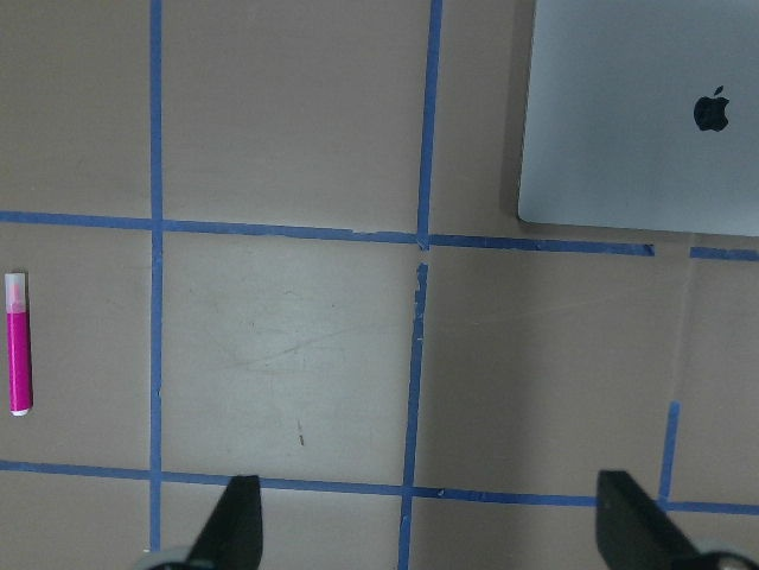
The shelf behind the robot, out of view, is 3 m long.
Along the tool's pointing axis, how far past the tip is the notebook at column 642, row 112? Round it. 32 cm
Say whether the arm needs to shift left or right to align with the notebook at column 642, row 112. Right
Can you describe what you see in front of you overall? I'm looking down at a flat tan surface marked with a grid of blue lines, some of which have gaps. A closed silver laptop with a dark apple logo is at the top right, and a slim pink stick-shaped item with a pale end lies at the left. The dark tips of my gripper show at the bottom edge.
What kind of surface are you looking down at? A flat tan surface with blue lines
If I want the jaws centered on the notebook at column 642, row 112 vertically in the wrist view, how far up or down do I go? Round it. Up by 17 cm
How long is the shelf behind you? 3 m
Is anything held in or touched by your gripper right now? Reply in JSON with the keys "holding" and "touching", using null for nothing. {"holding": null, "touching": null}
